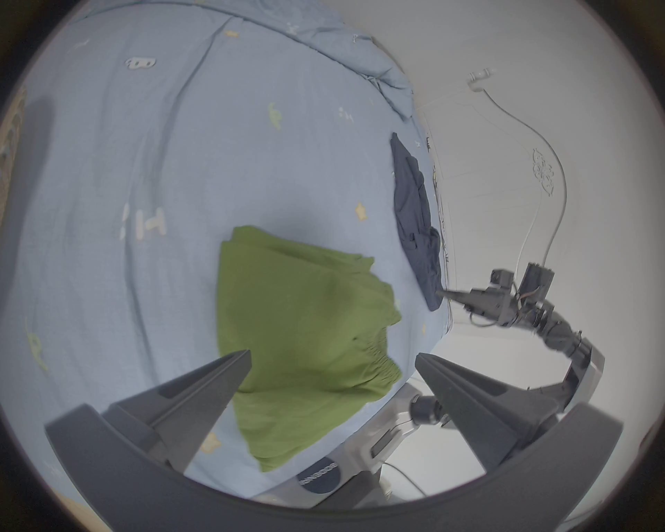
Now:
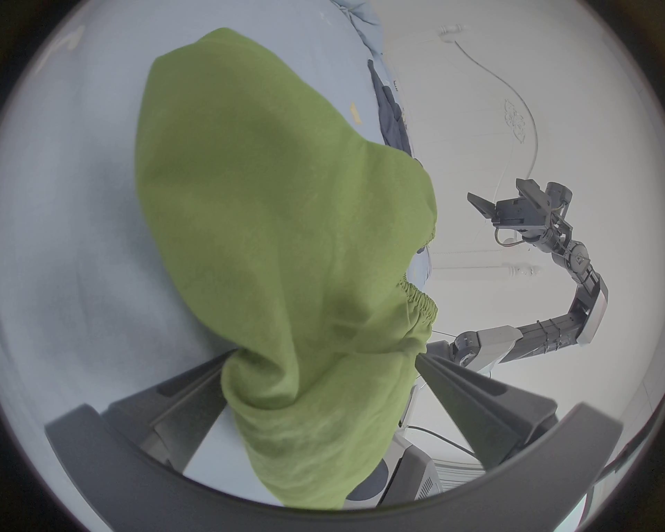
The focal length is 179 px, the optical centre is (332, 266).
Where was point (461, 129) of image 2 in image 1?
[489, 183]
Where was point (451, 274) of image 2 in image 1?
[472, 329]
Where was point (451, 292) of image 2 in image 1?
[469, 348]
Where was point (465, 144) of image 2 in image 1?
[492, 200]
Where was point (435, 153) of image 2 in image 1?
[463, 209]
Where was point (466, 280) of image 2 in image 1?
[486, 337]
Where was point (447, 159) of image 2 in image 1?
[474, 215]
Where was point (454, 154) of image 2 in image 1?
[481, 211]
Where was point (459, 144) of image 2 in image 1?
[486, 199]
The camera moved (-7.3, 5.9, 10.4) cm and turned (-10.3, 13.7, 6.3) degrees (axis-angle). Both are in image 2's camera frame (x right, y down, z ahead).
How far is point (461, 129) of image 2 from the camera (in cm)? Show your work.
Same point in image 1: (489, 183)
Lens distortion: too large to triangulate
Depth by eye: about 57.8 cm
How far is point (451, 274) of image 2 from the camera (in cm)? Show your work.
Same point in image 1: (472, 329)
Lens distortion: too large to triangulate
Depth by eye: about 77.3 cm
